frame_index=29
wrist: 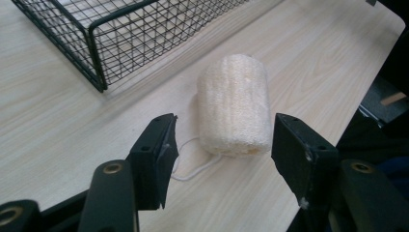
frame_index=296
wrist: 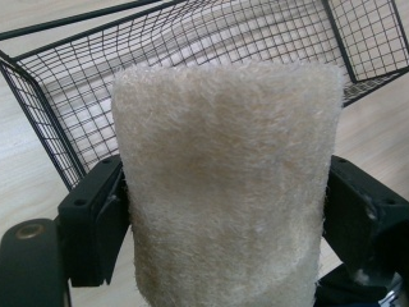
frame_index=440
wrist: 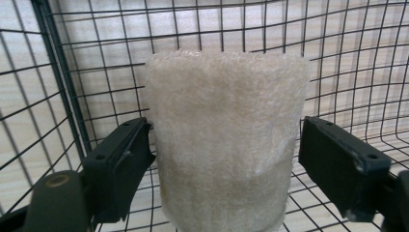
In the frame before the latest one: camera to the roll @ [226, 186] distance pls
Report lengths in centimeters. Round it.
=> 7 centimetres
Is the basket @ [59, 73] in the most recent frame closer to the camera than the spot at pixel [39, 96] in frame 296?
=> yep
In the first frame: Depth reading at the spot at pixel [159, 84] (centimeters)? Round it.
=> 22 centimetres
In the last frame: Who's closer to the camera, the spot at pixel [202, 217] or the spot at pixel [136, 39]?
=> the spot at pixel [202, 217]
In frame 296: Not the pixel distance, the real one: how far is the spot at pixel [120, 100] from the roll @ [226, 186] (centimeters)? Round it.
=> 3 centimetres
